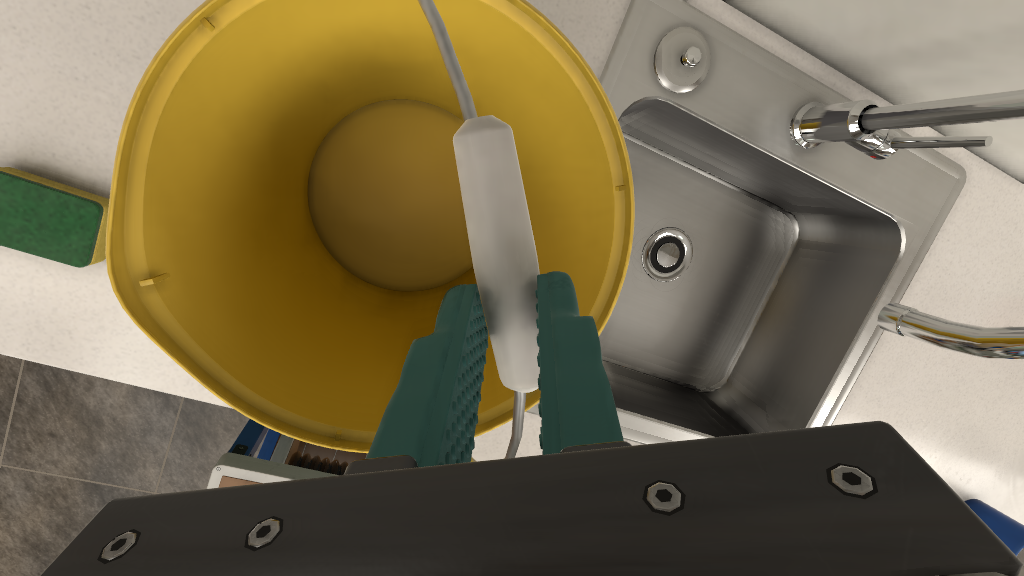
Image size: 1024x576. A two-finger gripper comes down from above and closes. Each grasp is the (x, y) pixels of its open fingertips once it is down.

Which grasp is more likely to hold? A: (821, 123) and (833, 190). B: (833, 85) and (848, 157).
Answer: B

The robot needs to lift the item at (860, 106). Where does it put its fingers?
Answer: [[832, 156], [846, 87]]

